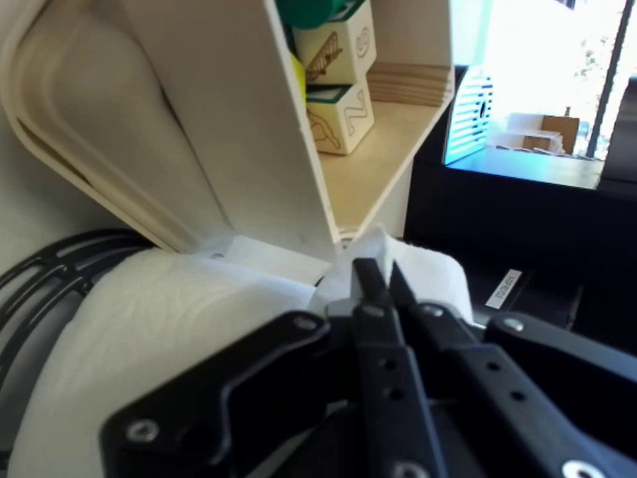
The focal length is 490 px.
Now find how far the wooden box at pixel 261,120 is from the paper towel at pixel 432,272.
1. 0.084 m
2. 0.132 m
1

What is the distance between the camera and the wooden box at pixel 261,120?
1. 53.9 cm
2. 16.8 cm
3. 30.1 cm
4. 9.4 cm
2

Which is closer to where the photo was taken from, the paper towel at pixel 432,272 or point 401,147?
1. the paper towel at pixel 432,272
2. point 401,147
1

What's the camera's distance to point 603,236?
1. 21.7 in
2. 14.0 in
1

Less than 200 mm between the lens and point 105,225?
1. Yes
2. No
2

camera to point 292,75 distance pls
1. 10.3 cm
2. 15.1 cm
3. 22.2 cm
2

